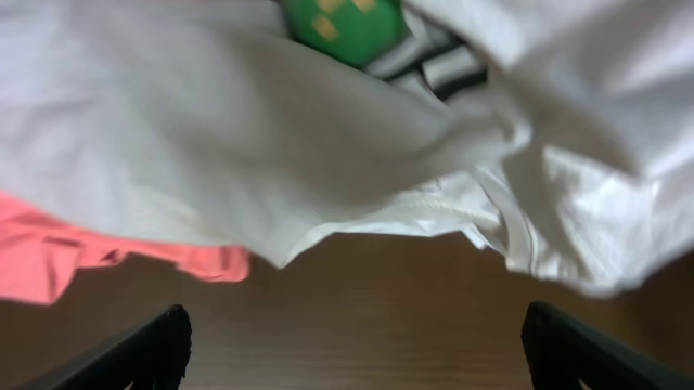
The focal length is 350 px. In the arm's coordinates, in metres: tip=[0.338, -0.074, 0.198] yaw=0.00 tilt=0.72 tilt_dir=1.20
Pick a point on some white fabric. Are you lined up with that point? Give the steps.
White fabric: pixel (116, 145)
Where the gripper would land if it went straight down: (272, 285)
Error right in the picture ≈ -0.103 m
Error up in the picture ≈ 0.085 m
Picture right, in the arm's axes = (cos(yaw), sin(yaw)) = (cos(0.00), sin(0.00)) = (1.000, 0.000)
Picture up, in the arm's axes = (-sin(yaw), cos(yaw)) = (0.000, 1.000)
Move = error right × picture right + error up × picture up = -0.103 × (1.000, 0.000) + 0.085 × (0.000, 1.000) = (-0.103, 0.085) m
Target = tip + move = (0.338, -0.074) + (-0.103, 0.085) = (0.235, 0.011) m
Length of the move = √((-0.103)² + 0.085²) = 0.134 m
Lined up (within 0.02 m)? 0.134 ≥ 0.02, so no
